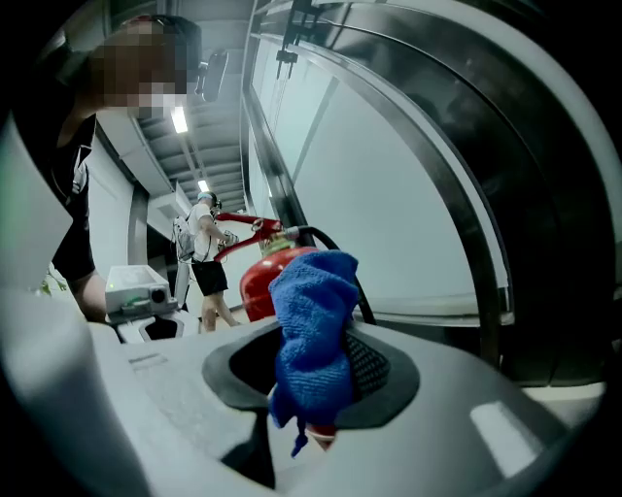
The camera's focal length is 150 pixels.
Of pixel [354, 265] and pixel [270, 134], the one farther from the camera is pixel [270, 134].
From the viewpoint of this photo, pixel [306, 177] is 60.2cm away.
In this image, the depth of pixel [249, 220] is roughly 20.3cm.
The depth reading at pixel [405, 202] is 26.5cm.
